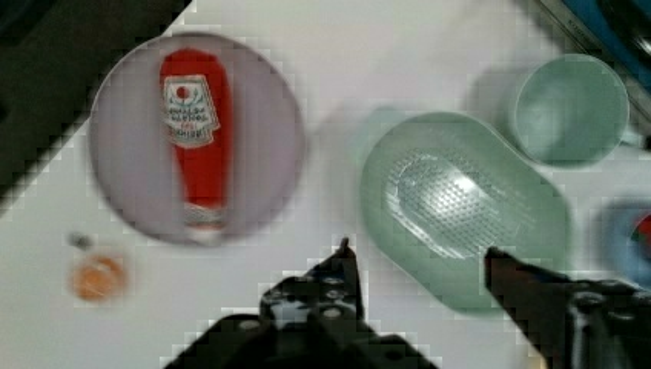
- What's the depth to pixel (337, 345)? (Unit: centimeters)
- 9.3 centimeters
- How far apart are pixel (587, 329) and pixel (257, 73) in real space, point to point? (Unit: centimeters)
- 50.5 centimeters
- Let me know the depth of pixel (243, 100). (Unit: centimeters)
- 56.3 centimeters
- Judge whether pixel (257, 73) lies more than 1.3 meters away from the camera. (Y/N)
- N
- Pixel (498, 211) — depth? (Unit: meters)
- 0.570 meters
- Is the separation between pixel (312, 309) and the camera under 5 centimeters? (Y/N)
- N
